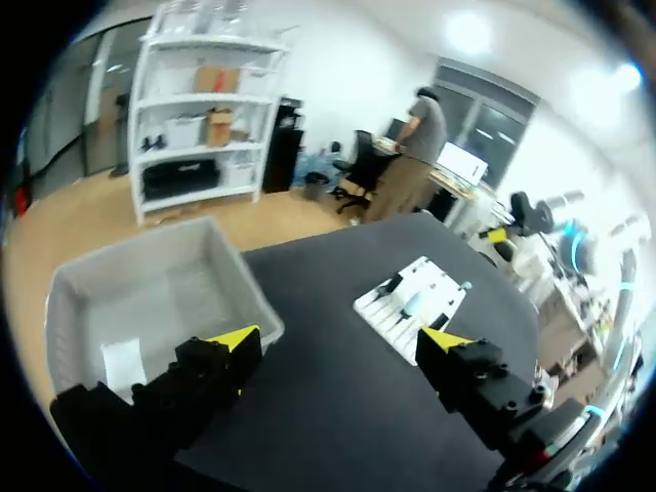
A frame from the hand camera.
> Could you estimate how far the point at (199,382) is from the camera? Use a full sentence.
The scene depth at the point at (199,382) is 5 centimeters.
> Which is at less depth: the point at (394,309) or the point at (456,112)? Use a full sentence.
Of the point at (456,112) and the point at (394,309), the one nearer the lens is the point at (394,309).
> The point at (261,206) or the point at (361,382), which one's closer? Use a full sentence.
Of the point at (361,382) and the point at (261,206), the one in front from the camera's view is the point at (361,382).
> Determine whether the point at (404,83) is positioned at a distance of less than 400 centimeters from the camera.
yes
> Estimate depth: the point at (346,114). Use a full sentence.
In this image, the depth of the point at (346,114) is roughly 226 centimeters.
